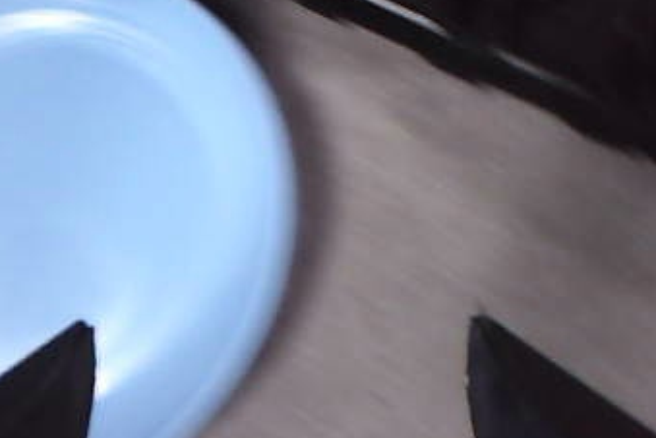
Relative to the gripper, the blue plate located at 31,142 is on the left.
The approach depth from the fingertips to the blue plate located at 31,142 is about twenty centimetres.
